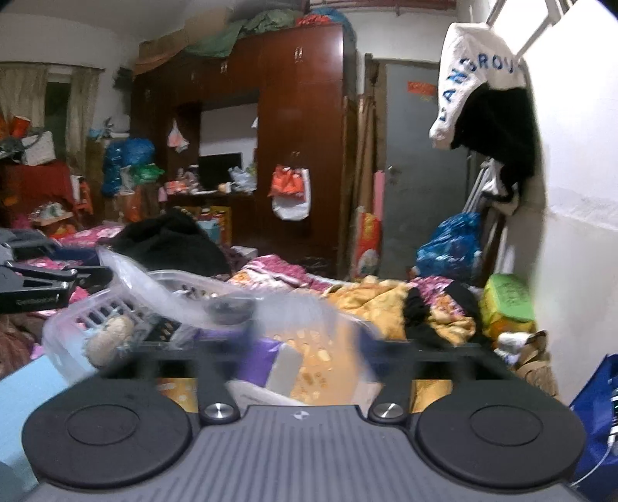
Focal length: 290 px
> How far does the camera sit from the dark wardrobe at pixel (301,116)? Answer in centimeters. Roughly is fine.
218 centimetres.
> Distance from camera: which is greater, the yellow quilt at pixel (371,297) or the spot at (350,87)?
The spot at (350,87).
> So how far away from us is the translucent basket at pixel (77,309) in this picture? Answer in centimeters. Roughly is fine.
22 centimetres.
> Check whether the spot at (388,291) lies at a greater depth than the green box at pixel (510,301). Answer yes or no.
Yes.
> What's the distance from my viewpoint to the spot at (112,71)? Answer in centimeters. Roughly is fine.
256 centimetres.
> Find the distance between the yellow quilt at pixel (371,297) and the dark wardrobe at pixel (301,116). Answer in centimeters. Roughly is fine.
175 centimetres.
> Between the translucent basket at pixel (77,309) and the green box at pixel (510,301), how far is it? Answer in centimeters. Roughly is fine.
113 centimetres.
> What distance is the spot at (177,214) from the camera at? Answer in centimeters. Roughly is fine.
138 centimetres.
